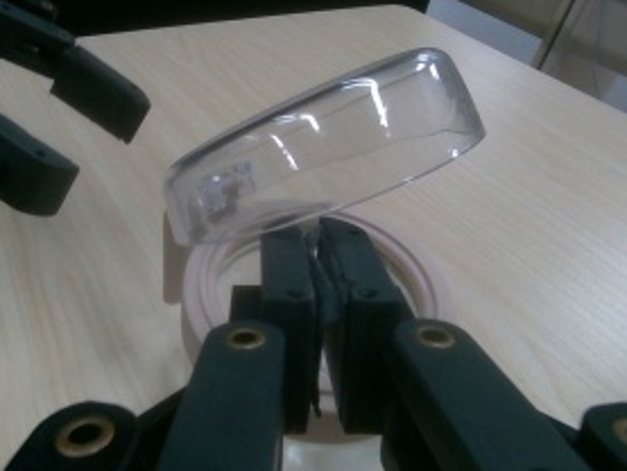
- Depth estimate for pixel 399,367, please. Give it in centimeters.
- approximately 7.1 centimeters
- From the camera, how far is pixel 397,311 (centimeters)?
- approximately 8.0 centimeters
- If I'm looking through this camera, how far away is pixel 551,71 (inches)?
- approximately 58.3 inches
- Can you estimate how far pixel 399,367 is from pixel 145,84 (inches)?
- approximately 15.4 inches
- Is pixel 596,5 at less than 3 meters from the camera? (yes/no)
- yes
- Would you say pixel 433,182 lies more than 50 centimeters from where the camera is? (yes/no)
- no
